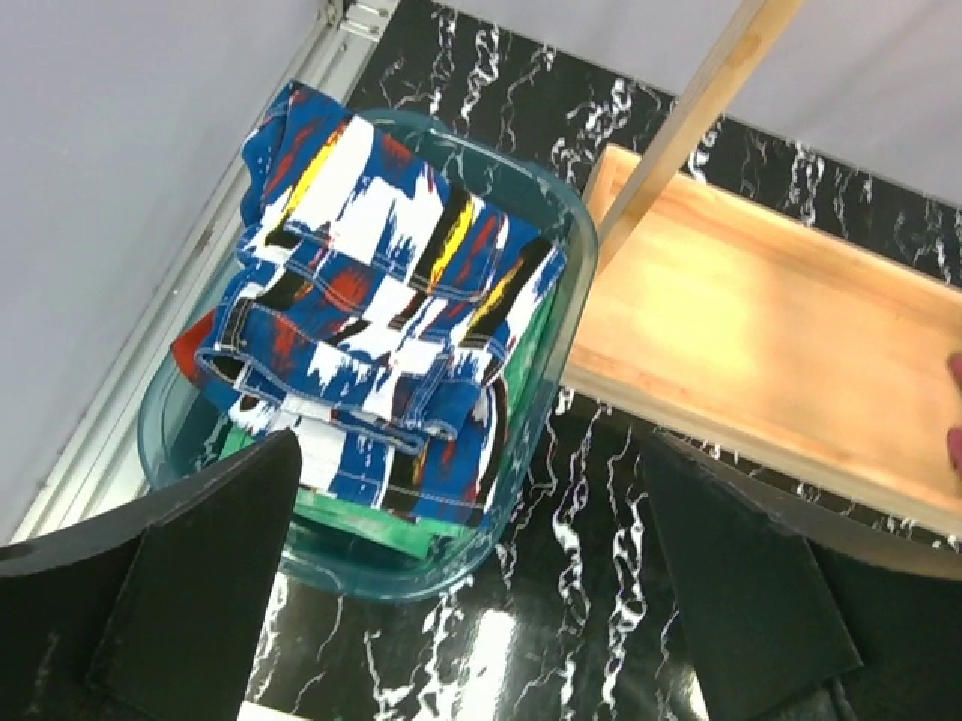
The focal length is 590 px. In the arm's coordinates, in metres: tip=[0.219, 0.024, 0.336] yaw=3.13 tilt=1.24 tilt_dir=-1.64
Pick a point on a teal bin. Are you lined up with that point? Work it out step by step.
Teal bin: at (182, 428)
Going straight down, the gripper lands at: (402, 536)
Error right in the picture ~ -0.167 m
Error up in the picture ~ 0.076 m
Picture right, in the arm's axes = (cos(yaw), sin(yaw)) = (cos(3.13), sin(3.13)) = (-1.000, 0.012)
Picture up, in the arm's axes = (-sin(yaw), cos(yaw)) = (-0.012, -1.000)
Move = error right * picture right + error up * picture up = -0.167 * (-1.000, 0.012) + 0.076 * (-0.012, -1.000) = (0.166, -0.078) m
Target = tip + move = (0.219, 0.024) + (0.166, -0.078) = (0.385, -0.054) m
Length of the move = sqrt(0.166**2 + (-0.078)**2) = 0.183 m
Lined up (within 0.02 m)? 0.183 >= 0.02, so no
